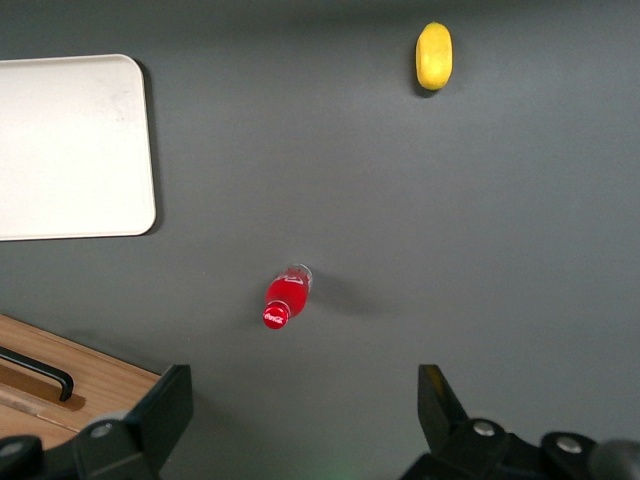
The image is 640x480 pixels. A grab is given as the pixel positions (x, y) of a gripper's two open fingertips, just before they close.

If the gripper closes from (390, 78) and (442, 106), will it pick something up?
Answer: No

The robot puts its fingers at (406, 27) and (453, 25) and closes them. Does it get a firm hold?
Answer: No

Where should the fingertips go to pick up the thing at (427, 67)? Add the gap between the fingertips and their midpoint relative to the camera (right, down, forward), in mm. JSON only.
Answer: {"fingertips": [[408, 59], [454, 57]], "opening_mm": 66, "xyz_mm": [154, -264, 555]}

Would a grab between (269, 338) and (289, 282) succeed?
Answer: Yes

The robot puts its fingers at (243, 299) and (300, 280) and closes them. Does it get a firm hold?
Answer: No

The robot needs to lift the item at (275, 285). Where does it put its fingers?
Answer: [[258, 287], [290, 337]]

